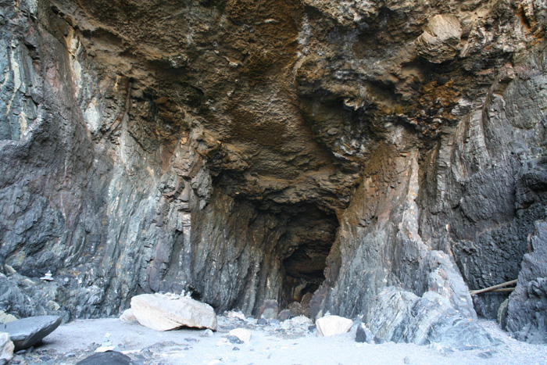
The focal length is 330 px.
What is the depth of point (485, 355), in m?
3.121
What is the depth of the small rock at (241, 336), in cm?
481.2
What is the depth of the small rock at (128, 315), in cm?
573.0
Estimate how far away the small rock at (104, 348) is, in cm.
367.4
